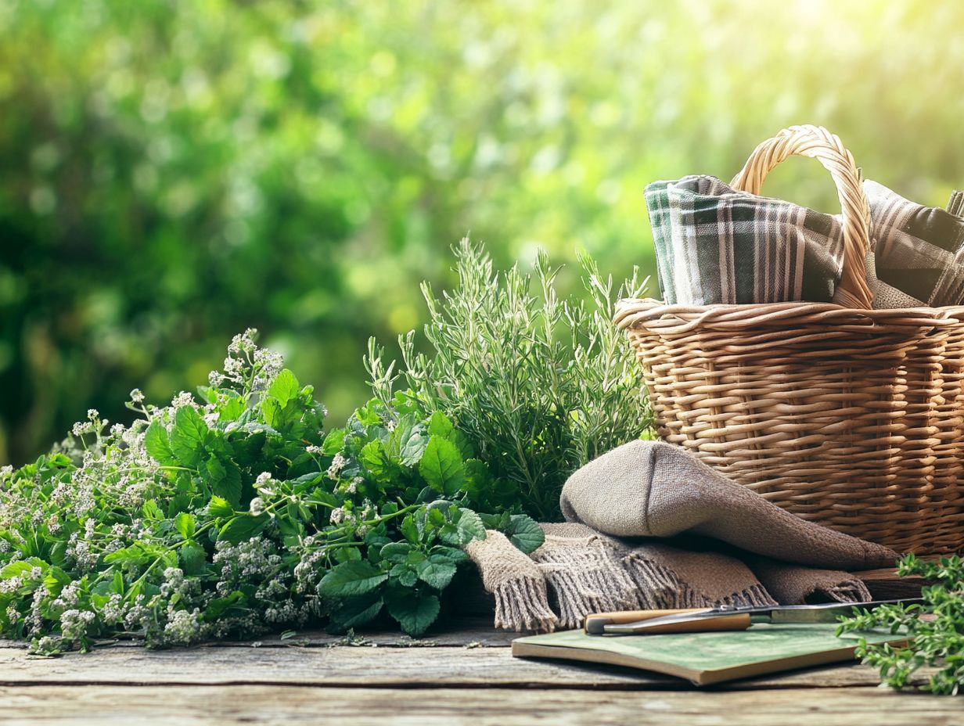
approx. length of the green book (meters) ... 0.252
real length of the knife at (x=721, y=618) (meters) ... 0.229
range to the wooden knife handle at (x=686, y=627) (meters) ... 0.983
camera range to the woven basket handle at (x=844, y=191) (meters) ... 1.129
the wooden knife handle at (x=686, y=627) end-to-end length (meters) ... 0.110
